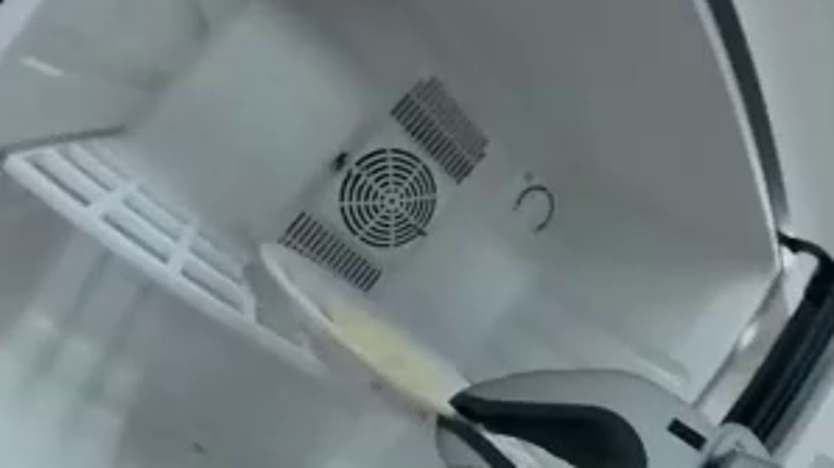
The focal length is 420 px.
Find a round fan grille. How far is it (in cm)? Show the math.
Position in the image: (390, 189)
Endpoints: (387, 147), (387, 248)
Span in pixels = 248 - 147 = 101 px
Physical span ≈ 8.1 cm
Distance = focal length · physical span / span in pixels = 420 · 8.1 / 101 = 33.7 cm
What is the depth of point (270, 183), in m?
0.291
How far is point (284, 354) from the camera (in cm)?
16.2
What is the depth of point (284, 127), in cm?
28.3
